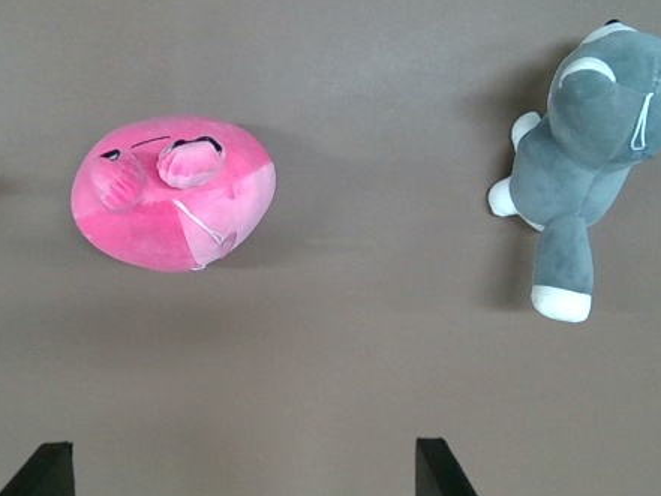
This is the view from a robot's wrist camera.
<question>Which ways, and how much each, should the gripper shift so its fingertips land on the pink toy seen at (171, 191) in cm?</question>
<answer>Left 7.8 cm, up 6.2 cm and forward 32.2 cm</answer>
